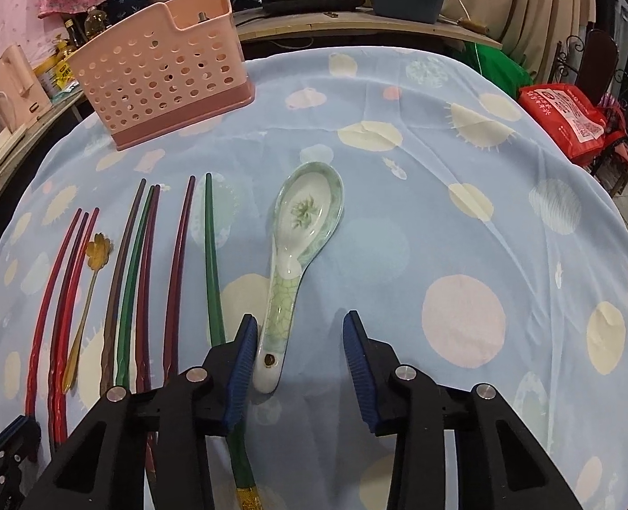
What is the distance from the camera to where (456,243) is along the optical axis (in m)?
0.143

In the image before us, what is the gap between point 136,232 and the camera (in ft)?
0.566

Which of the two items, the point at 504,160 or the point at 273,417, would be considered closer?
the point at 273,417

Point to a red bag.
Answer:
(562, 120)

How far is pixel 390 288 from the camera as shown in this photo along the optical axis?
13.4 cm

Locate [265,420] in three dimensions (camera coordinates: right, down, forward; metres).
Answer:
(-0.021, 0.073, 0.105)

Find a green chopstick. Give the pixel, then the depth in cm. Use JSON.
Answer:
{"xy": [212, 267], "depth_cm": 15.0}

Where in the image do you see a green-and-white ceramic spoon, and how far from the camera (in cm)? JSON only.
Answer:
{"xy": [299, 244], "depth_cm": 14.8}

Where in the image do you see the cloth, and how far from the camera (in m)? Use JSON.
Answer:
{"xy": [499, 244], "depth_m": 0.138}

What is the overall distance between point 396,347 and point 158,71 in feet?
1.013

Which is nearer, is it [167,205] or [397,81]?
[167,205]

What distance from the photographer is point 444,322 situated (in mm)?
120

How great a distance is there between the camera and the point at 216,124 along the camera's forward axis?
24.0 centimetres

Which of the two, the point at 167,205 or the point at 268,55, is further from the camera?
the point at 268,55

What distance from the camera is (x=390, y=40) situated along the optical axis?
532 mm

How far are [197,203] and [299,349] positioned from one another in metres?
0.124

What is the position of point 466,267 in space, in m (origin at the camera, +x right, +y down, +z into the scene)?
(0.083, 0.007, 0.134)

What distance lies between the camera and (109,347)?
126mm

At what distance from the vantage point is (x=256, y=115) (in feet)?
0.784

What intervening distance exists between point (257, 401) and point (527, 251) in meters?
0.173

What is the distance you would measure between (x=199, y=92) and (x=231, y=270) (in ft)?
0.696
